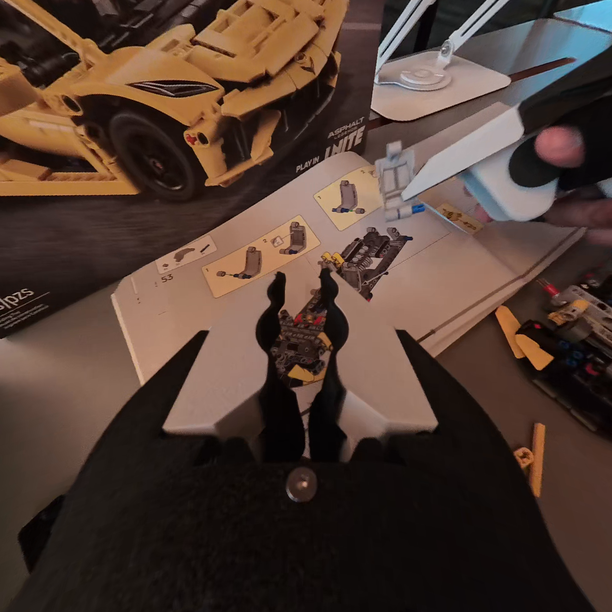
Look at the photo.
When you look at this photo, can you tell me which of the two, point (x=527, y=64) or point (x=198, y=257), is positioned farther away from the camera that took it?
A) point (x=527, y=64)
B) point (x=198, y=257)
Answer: A
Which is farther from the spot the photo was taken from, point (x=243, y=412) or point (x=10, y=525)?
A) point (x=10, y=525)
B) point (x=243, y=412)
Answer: A
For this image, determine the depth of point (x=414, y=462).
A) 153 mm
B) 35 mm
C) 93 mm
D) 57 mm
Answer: D
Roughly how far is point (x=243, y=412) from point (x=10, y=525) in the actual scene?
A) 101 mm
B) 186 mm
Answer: B
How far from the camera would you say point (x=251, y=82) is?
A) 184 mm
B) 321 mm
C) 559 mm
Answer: A
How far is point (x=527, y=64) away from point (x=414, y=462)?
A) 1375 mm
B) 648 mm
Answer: B
